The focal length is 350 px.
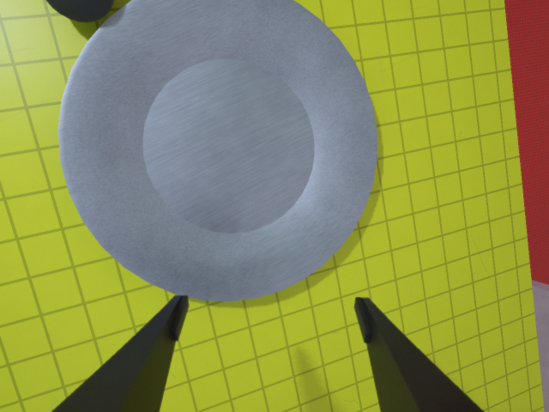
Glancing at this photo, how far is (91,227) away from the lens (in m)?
0.214

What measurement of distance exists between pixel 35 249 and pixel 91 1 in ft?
0.504

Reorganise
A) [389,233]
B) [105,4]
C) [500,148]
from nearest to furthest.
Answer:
[105,4], [389,233], [500,148]

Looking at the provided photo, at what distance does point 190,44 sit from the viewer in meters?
0.229

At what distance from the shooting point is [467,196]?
0.309 m

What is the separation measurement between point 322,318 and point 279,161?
132 mm

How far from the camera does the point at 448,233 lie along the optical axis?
30.7 cm

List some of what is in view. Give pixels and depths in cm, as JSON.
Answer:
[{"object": "plate", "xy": [218, 144], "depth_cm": 24.3}]

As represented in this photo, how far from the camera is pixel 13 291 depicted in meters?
0.221

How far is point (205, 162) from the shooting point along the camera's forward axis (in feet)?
0.794

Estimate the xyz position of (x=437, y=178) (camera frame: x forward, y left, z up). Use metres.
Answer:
(0.299, -0.141, 0.023)

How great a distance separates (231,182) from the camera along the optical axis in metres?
0.248

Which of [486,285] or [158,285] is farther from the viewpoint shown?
[486,285]

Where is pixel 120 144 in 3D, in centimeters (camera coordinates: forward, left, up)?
(22.2, 9.9, 3.9)

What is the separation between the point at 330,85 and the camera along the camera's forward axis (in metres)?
0.253

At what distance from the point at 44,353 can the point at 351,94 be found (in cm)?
27.7

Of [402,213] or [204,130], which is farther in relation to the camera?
[402,213]

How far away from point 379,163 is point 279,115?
0.093 metres
